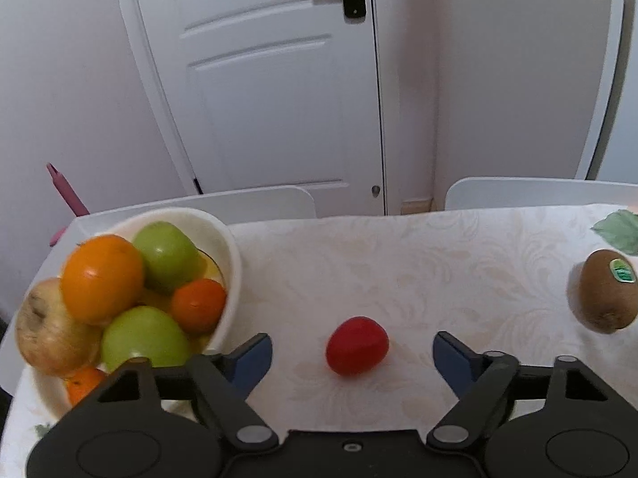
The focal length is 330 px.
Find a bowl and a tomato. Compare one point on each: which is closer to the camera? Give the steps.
Bowl: at (223, 249), depth ≈ 22.5 cm
Tomato: at (356, 345), depth ≈ 17.1 cm
Comparison: 17.1 < 22.5
Answer: tomato
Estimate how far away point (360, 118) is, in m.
1.073
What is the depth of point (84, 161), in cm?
68.4
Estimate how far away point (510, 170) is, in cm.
51.0
